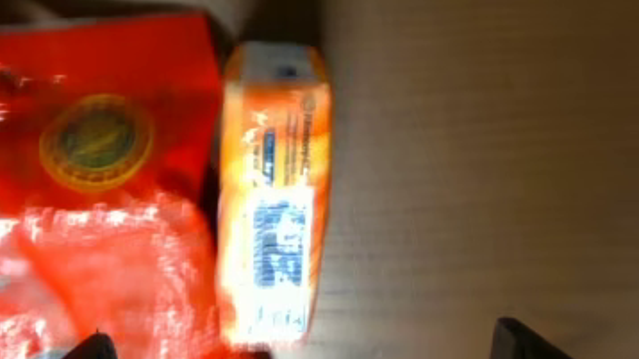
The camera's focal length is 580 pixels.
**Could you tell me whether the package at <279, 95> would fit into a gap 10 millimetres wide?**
No.

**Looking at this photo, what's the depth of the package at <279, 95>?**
Roughly 13.5 centimetres.

